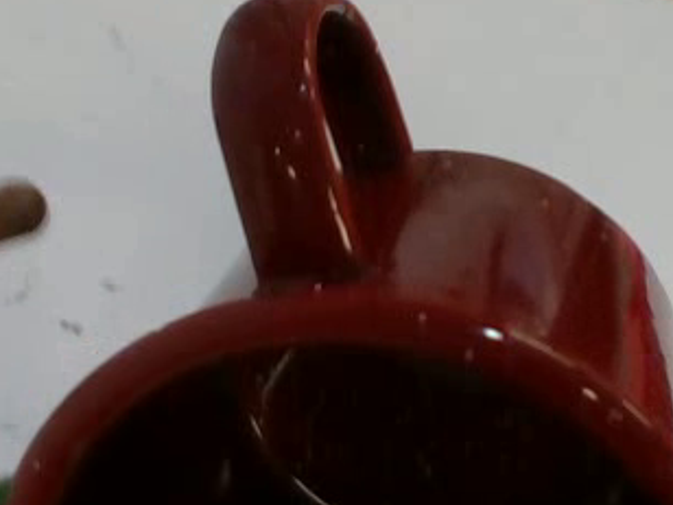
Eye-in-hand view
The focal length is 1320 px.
The depth of the surface at 547,73 is 63.2 cm.
From where the picture was taken, the surface at 483,22 is about 65.1 cm away.
The estimated depth of the surface at 444,92 from the camera is 62.4 cm.
The surface at 64,374 is at a depth of 53.8 cm.
The surface at 263,333 has a depth from the camera of 13.3 cm.
The surface at 49,119 is at a depth of 61.3 cm.
